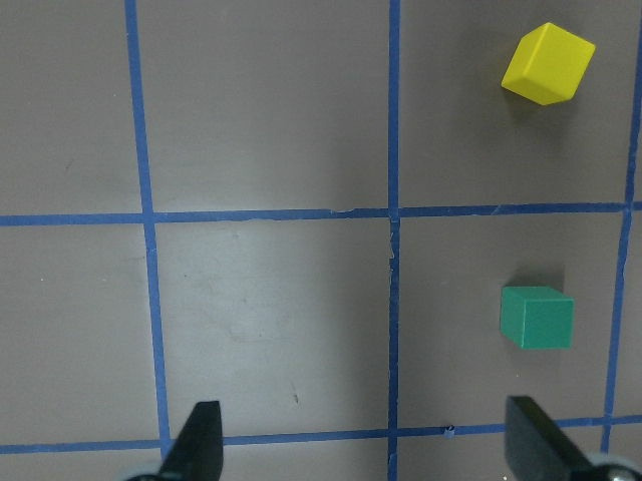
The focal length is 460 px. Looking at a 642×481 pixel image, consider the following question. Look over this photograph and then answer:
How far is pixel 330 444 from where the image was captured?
503mm

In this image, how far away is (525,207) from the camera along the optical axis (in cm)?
47.0

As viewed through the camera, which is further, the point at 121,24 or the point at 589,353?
the point at 589,353

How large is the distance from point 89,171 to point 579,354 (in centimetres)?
53.6

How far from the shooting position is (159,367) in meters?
0.48

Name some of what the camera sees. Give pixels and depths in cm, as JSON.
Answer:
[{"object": "yellow cube", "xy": [549, 65], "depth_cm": 40.1}, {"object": "green cube", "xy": [537, 317], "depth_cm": 43.7}]

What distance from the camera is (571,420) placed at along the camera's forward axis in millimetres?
511

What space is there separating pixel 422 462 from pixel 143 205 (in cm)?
40.3

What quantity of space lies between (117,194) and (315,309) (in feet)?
0.73

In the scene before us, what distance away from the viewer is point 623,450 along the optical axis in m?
0.52

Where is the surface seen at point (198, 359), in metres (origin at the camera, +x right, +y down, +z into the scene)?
(-0.132, 0.124, 0.479)

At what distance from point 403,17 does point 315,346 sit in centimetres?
33.4

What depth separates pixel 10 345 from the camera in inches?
18.36

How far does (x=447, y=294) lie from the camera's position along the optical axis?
0.48 meters

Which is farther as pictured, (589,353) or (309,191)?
(589,353)

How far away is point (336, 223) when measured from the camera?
464 millimetres

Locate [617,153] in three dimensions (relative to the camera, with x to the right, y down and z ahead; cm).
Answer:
(29.4, -8.7, 46.5)
